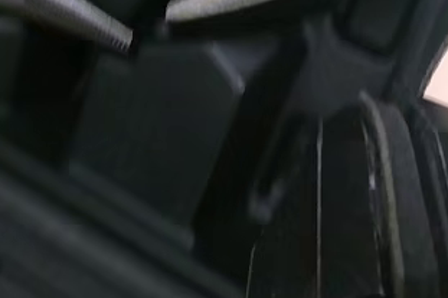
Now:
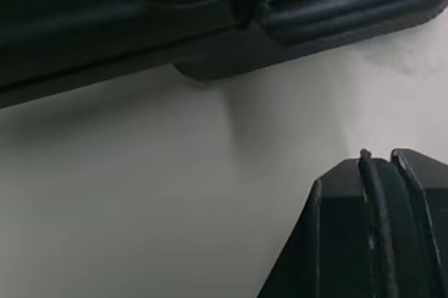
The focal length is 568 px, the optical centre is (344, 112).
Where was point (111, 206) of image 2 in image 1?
out of view
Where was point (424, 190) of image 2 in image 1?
on the gripper
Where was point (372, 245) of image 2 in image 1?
on the gripper
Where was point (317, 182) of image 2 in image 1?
on the gripper
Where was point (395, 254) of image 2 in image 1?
on the gripper
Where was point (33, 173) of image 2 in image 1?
out of view
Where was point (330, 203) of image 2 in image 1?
on the gripper
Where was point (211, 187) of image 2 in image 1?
out of view
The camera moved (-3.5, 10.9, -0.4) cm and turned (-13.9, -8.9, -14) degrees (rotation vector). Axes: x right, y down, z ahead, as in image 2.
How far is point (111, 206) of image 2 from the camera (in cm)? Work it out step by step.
Same point in image 1: out of view, so can't triangulate
Depth by eye ≈ 11.0 cm
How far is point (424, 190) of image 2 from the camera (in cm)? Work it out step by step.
Same point in image 1: it moves with the camera, so can't triangulate
Depth by eye ≈ 7.3 cm
